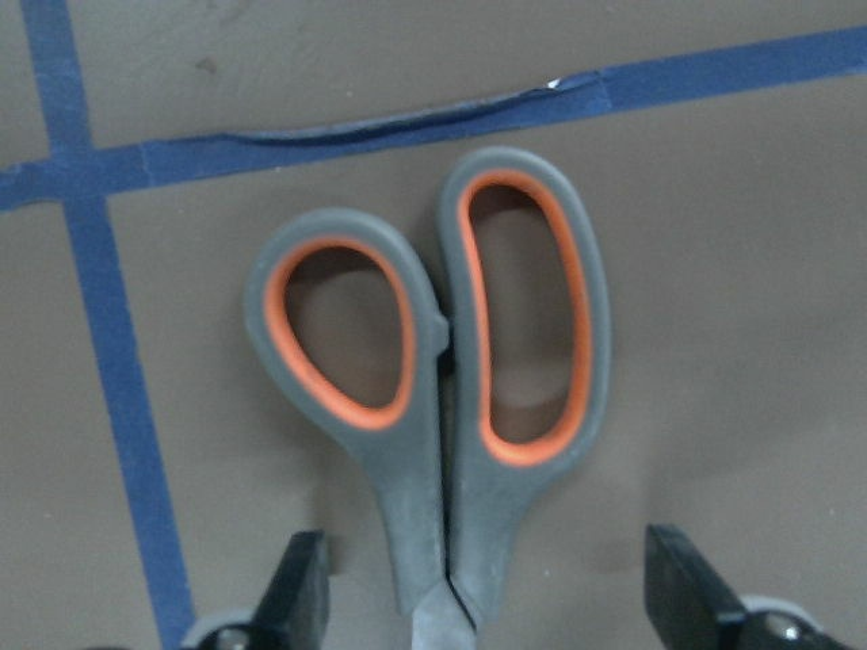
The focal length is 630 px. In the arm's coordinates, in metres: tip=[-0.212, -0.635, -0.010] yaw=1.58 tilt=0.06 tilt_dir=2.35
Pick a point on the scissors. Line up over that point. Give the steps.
Scissors: at (474, 481)
Going straight down, the gripper lands at: (483, 553)
Error right in the picture ~ -0.003 m
Error up in the picture ~ 0.025 m
Picture right, in the arm's axes = (cos(yaw), sin(yaw)) = (cos(1.58), sin(1.58)) = (-0.009, 1.000)
Picture up, in the arm's axes = (-sin(yaw), cos(yaw)) = (-1.000, -0.009)
Move = error right * picture right + error up * picture up = -0.003 * (-0.009, 1.000) + 0.025 * (-1.000, -0.009) = (-0.025, -0.003) m
Target = tip + move = (-0.212, -0.635) + (-0.025, -0.003) = (-0.237, -0.638) m
Length of the move = sqrt((-0.025)**2 + (-0.003)**2) = 0.025 m
Lined up before the move (within 0.02 m)? 0.025 >= 0.02, so no
